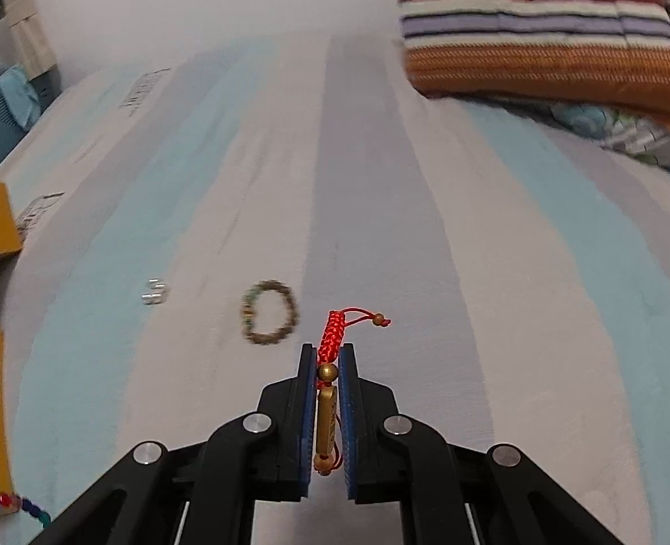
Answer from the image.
Estimate depth: the spot at pixel (463, 274). In centimetres, please.
32.7 cm
How far is the spot at pixel (389, 249) from where the picture was taken (centimetres)?
35.5 cm
The spot at pixel (357, 284) nearer to the lens than the spot at pixel (149, 147)? (yes/no)
Yes
Calculate the distance from the spot at pixel (389, 249) to the spot at pixel (367, 388). In centimetres, please.
26.8 cm
The spot at pixel (367, 388): less than 5 cm from camera? (yes/no)
No
Measure the spot at pixel (463, 274) to the spot at pixel (357, 284), straight line. In centimetres, please.
10.5 cm
Say the depth of the spot at pixel (541, 17). In centimetres, please.
46.2 cm
